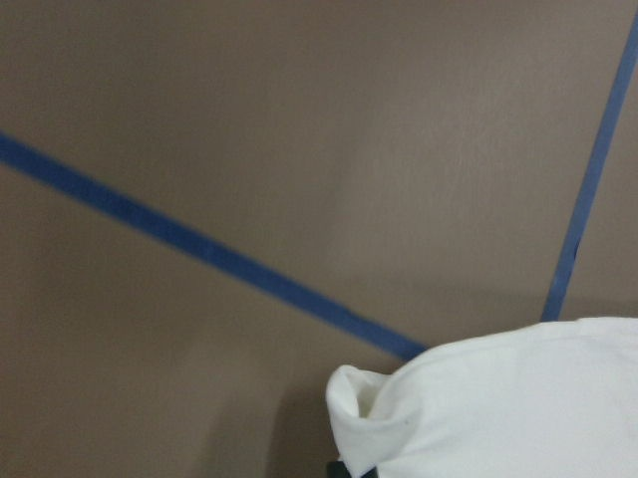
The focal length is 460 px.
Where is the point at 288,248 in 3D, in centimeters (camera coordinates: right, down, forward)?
(-1.4, 0.3, 20.3)

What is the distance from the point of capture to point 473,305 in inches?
8.74

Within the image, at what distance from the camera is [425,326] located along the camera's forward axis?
0.21 m

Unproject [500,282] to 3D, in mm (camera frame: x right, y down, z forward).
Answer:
(89, 20, 228)

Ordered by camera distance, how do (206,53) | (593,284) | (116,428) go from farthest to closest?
(593,284)
(206,53)
(116,428)

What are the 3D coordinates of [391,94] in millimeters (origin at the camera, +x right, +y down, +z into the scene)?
(35, -72, 226)

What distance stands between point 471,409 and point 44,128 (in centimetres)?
21.0

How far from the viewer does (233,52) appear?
0.21m

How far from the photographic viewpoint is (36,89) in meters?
0.18

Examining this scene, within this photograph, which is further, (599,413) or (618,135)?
(618,135)

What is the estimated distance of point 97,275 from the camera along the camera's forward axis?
183 mm

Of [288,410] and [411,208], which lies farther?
[411,208]

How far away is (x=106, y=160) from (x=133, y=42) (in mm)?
53

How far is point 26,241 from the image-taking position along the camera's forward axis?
0.584 ft

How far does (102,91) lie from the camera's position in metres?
0.19

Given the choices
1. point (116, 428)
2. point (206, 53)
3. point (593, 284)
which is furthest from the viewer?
point (593, 284)

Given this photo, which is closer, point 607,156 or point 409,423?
point 409,423

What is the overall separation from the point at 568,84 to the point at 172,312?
23.7cm

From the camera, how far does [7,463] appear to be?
167mm

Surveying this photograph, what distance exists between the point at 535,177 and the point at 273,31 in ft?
0.49

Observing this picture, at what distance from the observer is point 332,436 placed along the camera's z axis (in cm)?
19.8

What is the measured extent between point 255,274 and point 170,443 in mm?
74
